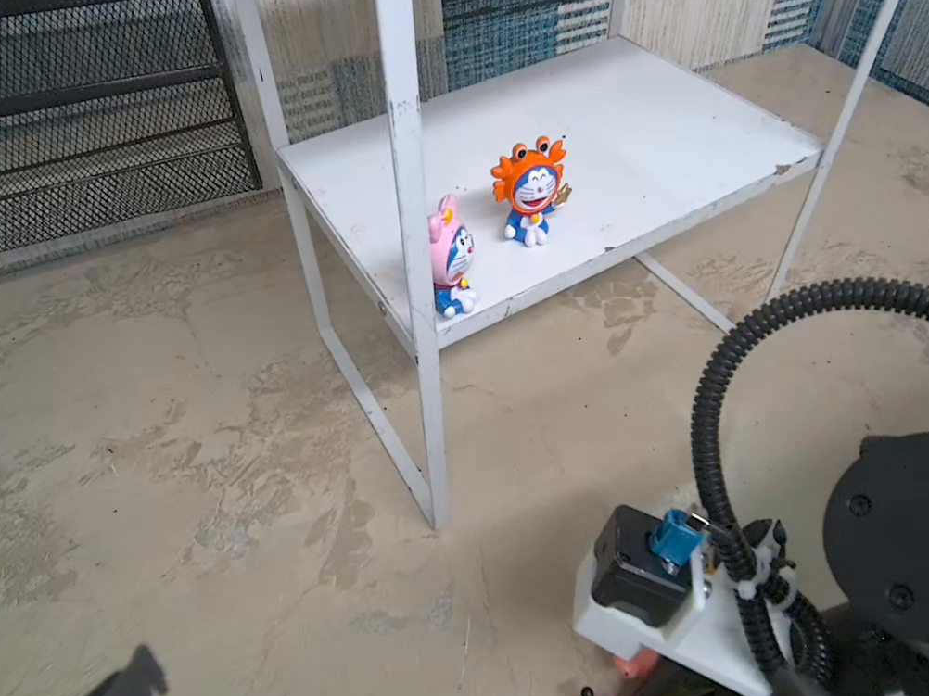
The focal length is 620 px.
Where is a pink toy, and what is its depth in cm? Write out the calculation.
Location: (451, 241)
Edges: (447, 196), (457, 314)
Apparent size = sqrt((457 - 447)**2 + (314 - 196)**2) = 118 px
Actual size ~ 5.2 cm
Distance = focal length * actual size / apparent size = 620 * 5.2 / 118 = 27.3 cm
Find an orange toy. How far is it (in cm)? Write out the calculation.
Location: (531, 171)
Edges: (525, 144), (539, 242)
Apparent size = sqrt((539 - 525)**2 + (242 - 144)**2) = 99 px
Actual size ~ 4.8 cm
Distance = focal length * actual size / apparent size = 620 * 4.8 / 99 = 30.1 cm
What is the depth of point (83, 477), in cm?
45.0
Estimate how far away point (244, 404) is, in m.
0.487
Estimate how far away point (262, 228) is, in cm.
63.8
